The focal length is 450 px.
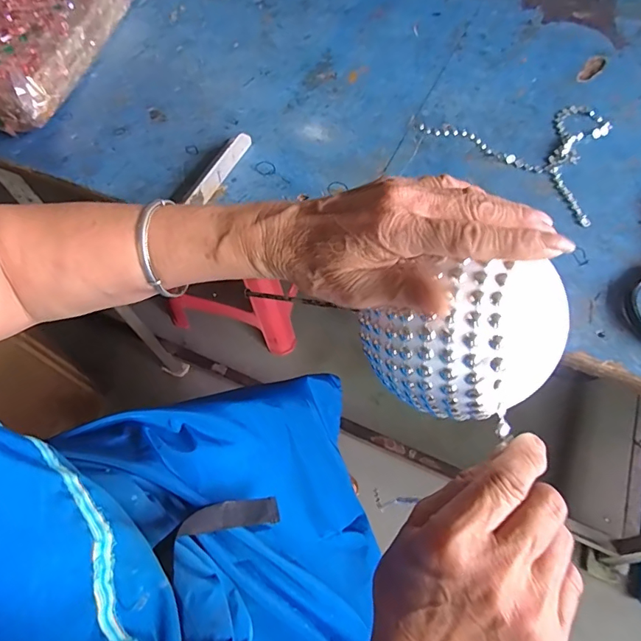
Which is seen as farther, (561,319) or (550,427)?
(550,427)

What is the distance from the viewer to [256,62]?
2.089 ft

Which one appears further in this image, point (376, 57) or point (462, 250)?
point (376, 57)

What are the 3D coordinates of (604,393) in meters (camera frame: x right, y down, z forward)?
(0.638, 0.163, 1.010)

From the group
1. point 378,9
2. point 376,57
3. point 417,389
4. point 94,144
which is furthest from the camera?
point 378,9

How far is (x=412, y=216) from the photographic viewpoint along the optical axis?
216 mm

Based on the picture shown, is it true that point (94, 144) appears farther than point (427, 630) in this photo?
Yes

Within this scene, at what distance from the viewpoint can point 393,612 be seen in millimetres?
209

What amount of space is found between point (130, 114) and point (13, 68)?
0.443 feet

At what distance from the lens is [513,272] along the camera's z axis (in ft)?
0.737

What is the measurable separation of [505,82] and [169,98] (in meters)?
0.439

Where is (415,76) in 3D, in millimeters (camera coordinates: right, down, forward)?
(125, -320, 590)

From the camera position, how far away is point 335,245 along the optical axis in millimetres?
230

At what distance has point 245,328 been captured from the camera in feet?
3.979

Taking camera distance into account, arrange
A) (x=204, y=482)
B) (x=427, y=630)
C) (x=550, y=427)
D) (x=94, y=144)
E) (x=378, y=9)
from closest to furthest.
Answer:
(x=427, y=630), (x=204, y=482), (x=94, y=144), (x=378, y=9), (x=550, y=427)

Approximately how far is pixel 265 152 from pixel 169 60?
26.7 cm

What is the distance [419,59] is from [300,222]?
1.613 feet

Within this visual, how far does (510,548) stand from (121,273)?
0.251m

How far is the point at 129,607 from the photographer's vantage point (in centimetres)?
25.6

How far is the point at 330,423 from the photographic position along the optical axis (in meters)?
0.674

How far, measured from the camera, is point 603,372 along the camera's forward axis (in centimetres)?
36.8

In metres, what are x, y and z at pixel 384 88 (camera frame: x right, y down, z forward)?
(0.083, -0.298, 0.579)

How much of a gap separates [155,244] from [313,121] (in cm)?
36.3
